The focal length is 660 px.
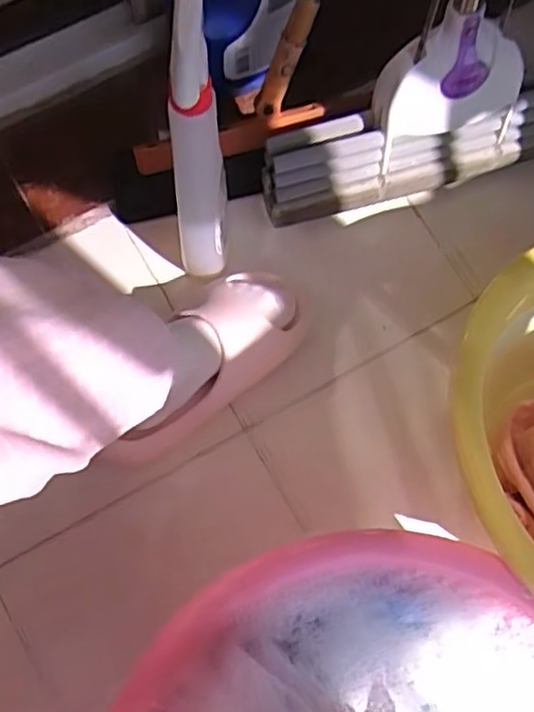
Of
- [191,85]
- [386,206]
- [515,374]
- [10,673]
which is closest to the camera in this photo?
[191,85]

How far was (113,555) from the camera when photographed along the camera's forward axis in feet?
2.181

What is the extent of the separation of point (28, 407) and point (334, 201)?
47.7 centimetres

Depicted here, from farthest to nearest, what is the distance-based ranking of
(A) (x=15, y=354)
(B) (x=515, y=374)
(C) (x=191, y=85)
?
(B) (x=515, y=374), (C) (x=191, y=85), (A) (x=15, y=354)

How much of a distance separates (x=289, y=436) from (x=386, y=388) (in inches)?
4.67

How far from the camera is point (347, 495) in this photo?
702 millimetres

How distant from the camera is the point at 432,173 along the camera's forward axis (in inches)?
29.66

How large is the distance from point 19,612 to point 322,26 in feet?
2.465

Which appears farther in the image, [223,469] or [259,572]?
[223,469]

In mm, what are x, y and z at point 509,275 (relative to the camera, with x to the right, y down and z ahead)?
(210, -66, 585)

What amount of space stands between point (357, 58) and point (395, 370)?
40.3 cm

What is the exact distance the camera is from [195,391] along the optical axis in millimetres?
649

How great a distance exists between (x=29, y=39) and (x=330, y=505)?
620mm

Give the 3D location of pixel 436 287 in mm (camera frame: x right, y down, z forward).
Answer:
(189, -73, 751)

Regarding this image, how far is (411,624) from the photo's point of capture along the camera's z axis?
50.8 centimetres

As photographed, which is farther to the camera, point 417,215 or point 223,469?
point 417,215

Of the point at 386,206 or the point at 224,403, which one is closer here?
the point at 224,403

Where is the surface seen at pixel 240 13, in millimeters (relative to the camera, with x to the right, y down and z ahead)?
(-26, -330, 703)

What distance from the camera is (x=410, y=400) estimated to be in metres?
0.722

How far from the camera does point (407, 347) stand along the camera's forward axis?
73.4 centimetres

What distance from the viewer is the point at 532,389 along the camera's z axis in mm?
708

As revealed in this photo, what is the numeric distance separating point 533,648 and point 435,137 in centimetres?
50.8

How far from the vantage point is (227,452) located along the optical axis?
69.6cm
